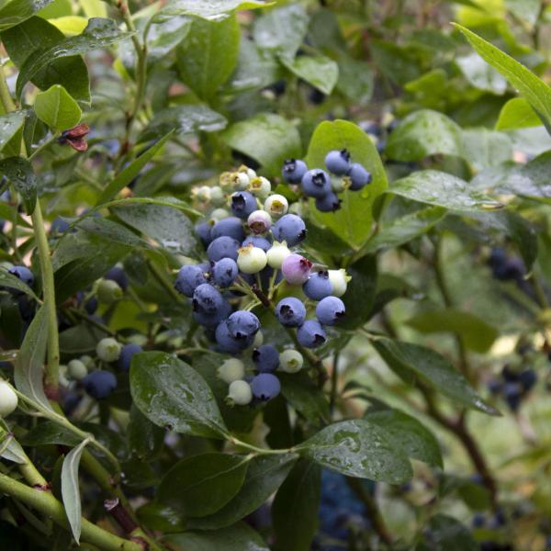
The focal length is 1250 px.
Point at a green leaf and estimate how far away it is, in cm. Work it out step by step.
Position in the image: (352, 201)
Endpoints: (339, 120), (359, 245)
Size in the image = √((359 - 339)² + (245 - 120)²) = 127 px
Physical size ≈ 5.8 cm
Depth = focal length × physical size / size in the image = 1250 × 5.8 / 127 = 57.1 cm
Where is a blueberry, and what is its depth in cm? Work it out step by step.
Position in the image: (230, 340)
Endpoints: (215, 331), (244, 348)
Size in the image = √((244 - 215)² + (348 - 331)²) = 34 px
Physical size ≈ 1.4 cm
Depth = focal length × physical size / size in the image = 1250 × 1.4 / 34 = 51.5 cm
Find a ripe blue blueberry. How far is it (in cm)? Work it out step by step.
Position in the image: (289, 230)
Endpoints: (272, 229), (305, 230)
Size in the image = √((305 - 272)² + (230 - 229)²) = 33 px
Physical size ≈ 1.3 cm
Depth = focal length × physical size / size in the image = 1250 × 1.3 / 33 = 49.2 cm
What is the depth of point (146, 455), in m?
0.54
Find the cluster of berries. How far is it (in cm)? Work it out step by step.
Position in the image: (257, 283)
Endpoints: (242, 167), (270, 399)
Size in the image = √((270 - 242)² + (399 - 167)²) = 234 px
Physical size ≈ 9.4 cm
Depth = focal length × physical size / size in the image = 1250 × 9.4 / 234 = 50.2 cm
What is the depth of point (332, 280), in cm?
50.8
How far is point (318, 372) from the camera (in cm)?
56.4
